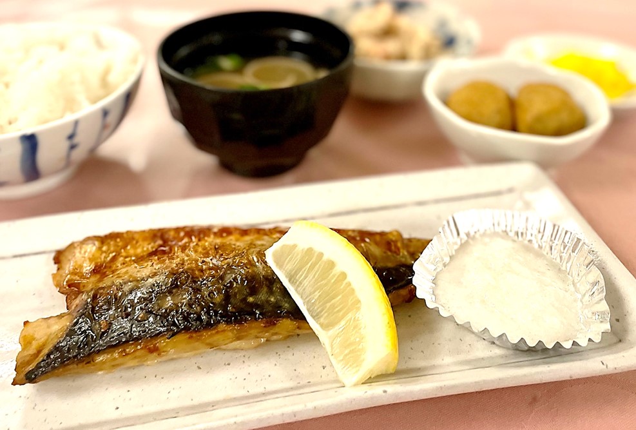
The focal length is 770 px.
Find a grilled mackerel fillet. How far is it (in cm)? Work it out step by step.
Position in the image: (180, 298)
Endpoints: (22, 330), (425, 246)
Apparent span = √((425 − 22)² + (330 − 246)²) = 412 px
Physical span ≈ 16.4 cm
Distance from the camera = focal length × physical span ÷ apparent span = 770 × 16.4 ÷ 412 = 30.7 cm
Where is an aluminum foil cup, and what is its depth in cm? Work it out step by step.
Position in the image: (540, 240)
Endpoints: (430, 242), (604, 296)
Apparent span = √((604 − 430)² + (296 − 242)²) = 182 px
Physical span ≈ 7.7 cm
Distance from the camera = focal length × physical span ÷ apparent span = 770 × 7.7 ÷ 182 = 32.6 cm
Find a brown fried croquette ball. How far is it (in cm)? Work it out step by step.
Position in the image: (483, 104)
Endpoints: (450, 94), (513, 115)
Apparent span = √((513 − 450)² + (115 − 94)²) = 66 px
Physical span ≈ 3.4 cm
Distance from the camera = focal length × physical span ÷ apparent span = 770 × 3.4 ÷ 66 = 39.7 cm
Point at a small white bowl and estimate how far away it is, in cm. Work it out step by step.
Position in the image: (513, 140)
Endpoints: (424, 95), (606, 127)
Apparent span = √((606 − 424)² + (127 − 95)²) = 185 px
Physical span ≈ 9.4 cm
Distance from the camera = focal length × physical span ÷ apparent span = 770 × 9.4 ÷ 185 = 39.1 cm
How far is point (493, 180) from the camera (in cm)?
37.6
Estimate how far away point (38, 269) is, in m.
0.334
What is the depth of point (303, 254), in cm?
30.6
